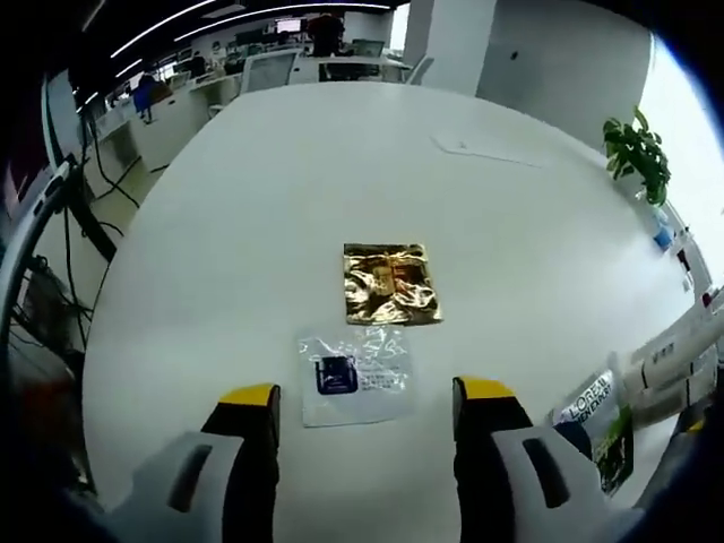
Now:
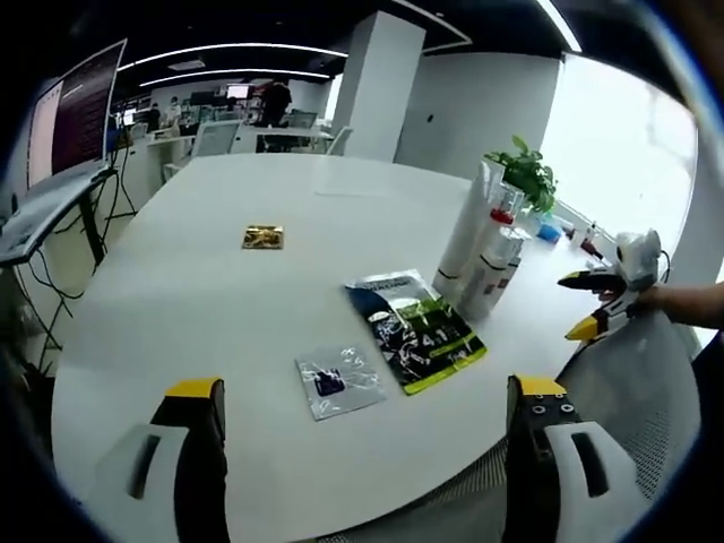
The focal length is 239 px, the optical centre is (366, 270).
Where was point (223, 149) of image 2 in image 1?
[279, 82]
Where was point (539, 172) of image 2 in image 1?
[657, 159]
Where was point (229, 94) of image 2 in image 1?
[279, 29]
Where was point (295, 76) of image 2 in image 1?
[351, 8]
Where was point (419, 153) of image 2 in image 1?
[501, 91]
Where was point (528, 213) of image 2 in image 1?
[640, 201]
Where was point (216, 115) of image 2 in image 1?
[267, 50]
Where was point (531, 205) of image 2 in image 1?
[643, 191]
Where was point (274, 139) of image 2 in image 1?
[338, 68]
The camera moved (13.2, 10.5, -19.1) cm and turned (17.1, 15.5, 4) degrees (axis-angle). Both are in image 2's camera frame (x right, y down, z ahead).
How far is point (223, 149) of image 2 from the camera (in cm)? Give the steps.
In image 1: (279, 82)
Lens distortion: too large to triangulate
Depth by eye ≈ 139.9 cm
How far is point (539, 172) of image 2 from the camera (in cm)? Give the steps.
In image 1: (657, 159)
Lens distortion: too large to triangulate
Depth by eye ≈ 79.5 cm
